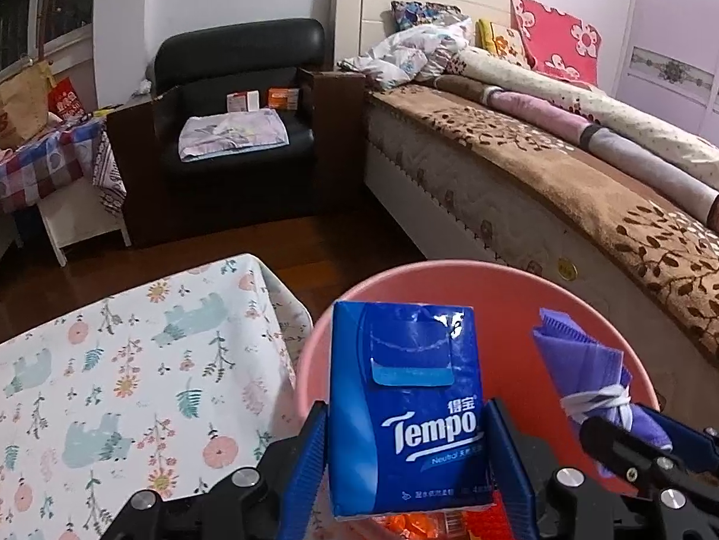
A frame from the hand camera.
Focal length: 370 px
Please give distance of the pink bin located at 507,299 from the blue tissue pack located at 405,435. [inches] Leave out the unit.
7.8
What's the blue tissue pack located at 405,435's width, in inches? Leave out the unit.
2.0
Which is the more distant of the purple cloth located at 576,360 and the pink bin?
pink bin
